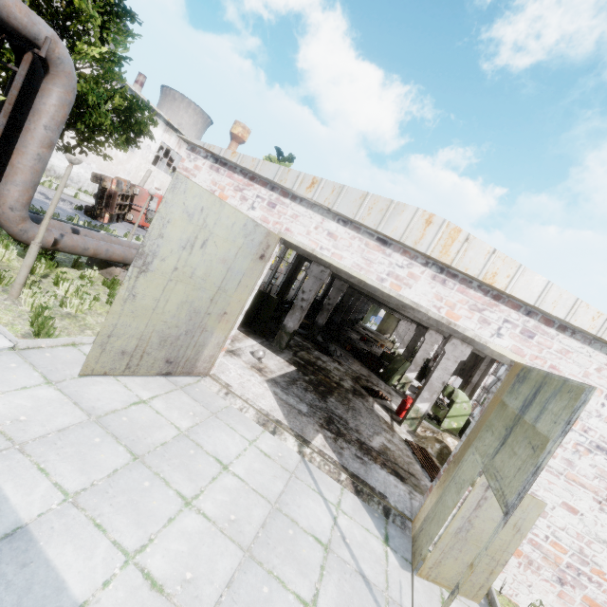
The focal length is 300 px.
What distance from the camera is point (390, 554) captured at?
5.22 m

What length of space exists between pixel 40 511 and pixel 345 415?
7851 mm

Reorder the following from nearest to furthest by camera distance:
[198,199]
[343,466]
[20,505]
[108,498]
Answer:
[20,505], [108,498], [198,199], [343,466]

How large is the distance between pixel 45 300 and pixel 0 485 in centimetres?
490

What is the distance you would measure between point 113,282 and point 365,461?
380 inches

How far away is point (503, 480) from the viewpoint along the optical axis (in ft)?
12.9

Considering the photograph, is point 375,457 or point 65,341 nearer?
point 65,341

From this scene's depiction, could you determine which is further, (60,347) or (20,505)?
(60,347)

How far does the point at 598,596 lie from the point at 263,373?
8278 mm

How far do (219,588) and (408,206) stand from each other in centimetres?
665

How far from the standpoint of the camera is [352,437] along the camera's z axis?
849cm

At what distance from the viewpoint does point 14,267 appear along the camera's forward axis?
7.88 m

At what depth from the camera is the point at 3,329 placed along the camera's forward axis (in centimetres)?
529

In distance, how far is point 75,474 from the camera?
148 inches

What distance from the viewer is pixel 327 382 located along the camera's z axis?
472 inches

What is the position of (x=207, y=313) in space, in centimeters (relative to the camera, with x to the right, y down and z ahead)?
(-210, 22, 661)

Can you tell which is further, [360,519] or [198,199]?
[360,519]

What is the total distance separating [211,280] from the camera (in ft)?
20.6

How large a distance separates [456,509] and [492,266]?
4819mm

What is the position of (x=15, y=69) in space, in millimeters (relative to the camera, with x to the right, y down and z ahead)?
(-5824, -4730, 6141)

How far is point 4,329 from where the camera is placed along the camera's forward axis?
209 inches

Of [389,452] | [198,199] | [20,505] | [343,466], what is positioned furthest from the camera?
[389,452]

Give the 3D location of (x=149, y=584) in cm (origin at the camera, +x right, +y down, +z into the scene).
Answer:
(-158, 288, 311)
